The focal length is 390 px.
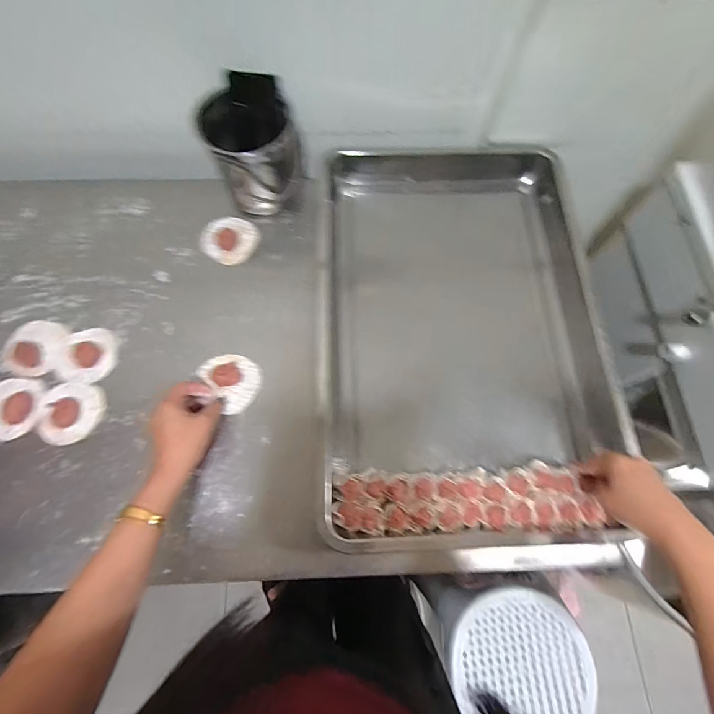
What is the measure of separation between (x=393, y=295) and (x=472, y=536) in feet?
1.16

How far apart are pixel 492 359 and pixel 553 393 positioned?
0.10 meters

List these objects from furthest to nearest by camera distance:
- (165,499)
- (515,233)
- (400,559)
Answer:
1. (515,233)
2. (400,559)
3. (165,499)

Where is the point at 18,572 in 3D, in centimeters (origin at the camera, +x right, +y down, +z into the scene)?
(-39.9, 25.4, 45.6)

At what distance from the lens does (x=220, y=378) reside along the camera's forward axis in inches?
20.22

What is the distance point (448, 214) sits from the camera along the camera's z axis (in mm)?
652

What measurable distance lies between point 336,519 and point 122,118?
0.80m

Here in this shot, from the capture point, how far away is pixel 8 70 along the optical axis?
57.4 centimetres

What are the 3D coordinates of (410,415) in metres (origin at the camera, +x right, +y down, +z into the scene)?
(0.077, 0.084, 0.555)

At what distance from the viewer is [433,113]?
0.62 meters

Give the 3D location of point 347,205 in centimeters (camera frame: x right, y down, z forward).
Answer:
(-1.6, -25.1, 63.9)

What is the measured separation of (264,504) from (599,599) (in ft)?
3.68

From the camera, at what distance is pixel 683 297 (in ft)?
1.93

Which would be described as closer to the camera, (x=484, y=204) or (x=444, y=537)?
(x=444, y=537)

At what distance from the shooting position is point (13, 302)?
56.4cm

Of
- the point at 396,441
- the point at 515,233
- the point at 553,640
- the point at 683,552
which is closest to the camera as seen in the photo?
the point at 683,552

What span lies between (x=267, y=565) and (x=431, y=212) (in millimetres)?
578

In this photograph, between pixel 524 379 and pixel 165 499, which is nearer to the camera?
pixel 165 499

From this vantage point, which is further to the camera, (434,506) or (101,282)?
(101,282)

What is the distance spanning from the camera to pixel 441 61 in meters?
0.58

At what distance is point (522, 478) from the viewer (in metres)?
0.47

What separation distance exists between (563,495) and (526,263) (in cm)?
35.3

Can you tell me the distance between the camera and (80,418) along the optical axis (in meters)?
0.52
